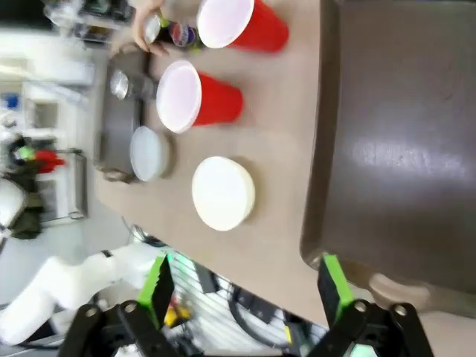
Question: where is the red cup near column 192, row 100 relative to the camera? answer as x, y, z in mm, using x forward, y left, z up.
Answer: (340, 65, 112)

